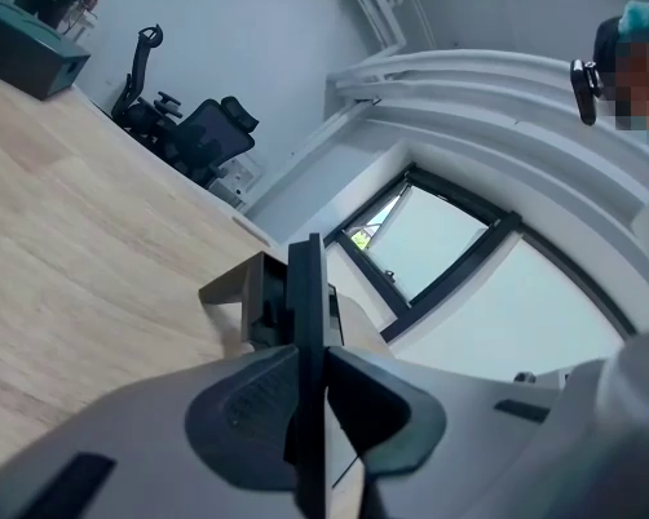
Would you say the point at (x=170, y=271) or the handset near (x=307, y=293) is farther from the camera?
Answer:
The point at (x=170, y=271) is the farther one.
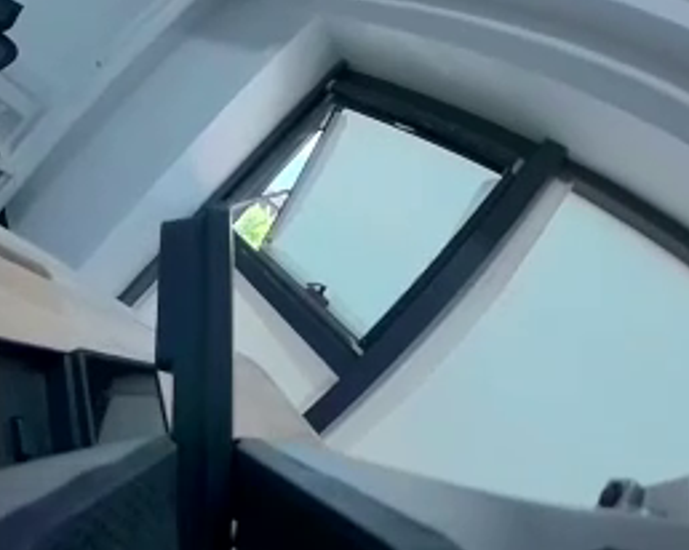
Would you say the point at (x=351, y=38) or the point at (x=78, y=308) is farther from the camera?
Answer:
The point at (x=351, y=38) is the farther one.
